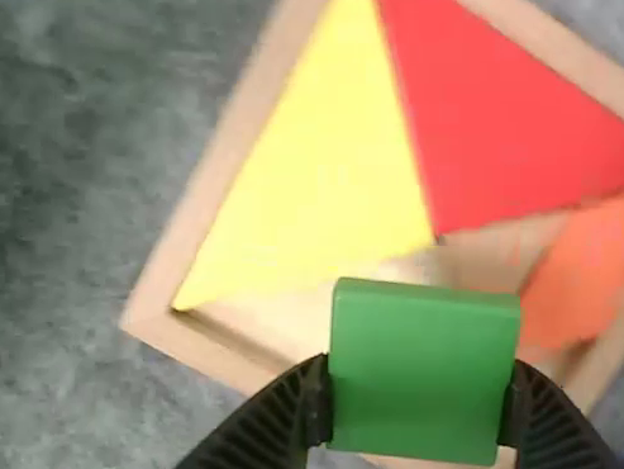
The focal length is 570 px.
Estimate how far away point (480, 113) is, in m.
0.14
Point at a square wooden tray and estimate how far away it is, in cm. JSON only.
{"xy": [230, 340], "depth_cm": 15.5}
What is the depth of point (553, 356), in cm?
16.0
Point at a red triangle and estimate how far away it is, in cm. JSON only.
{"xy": [515, 143], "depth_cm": 14.6}
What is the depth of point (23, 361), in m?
0.16
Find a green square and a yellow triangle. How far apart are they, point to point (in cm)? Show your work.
Green square: at (422, 355), depth ≈ 11.8 cm
Yellow triangle: at (324, 200), depth ≈ 14.7 cm
Difference in the image plane ≈ 4.3 cm
Depth difference = 14.7 − 11.8 = 2.9 cm
Straight-line distance = √(difference in the image plane² + depth difference²) = √(4.3² + 2.9²) = 5.2 cm
